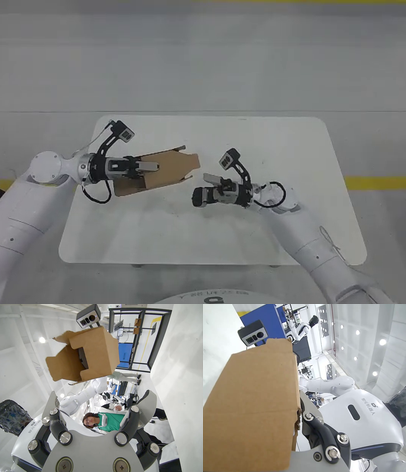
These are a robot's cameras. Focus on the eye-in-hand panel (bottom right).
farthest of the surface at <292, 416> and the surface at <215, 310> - the surface at <215, 310>
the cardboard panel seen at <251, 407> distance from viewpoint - 6.6 cm
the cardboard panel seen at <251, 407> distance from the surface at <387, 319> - 504.1 cm
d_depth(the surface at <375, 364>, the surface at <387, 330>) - 87.2 cm
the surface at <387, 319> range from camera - 325.4 cm
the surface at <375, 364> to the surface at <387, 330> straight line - 140.1 cm
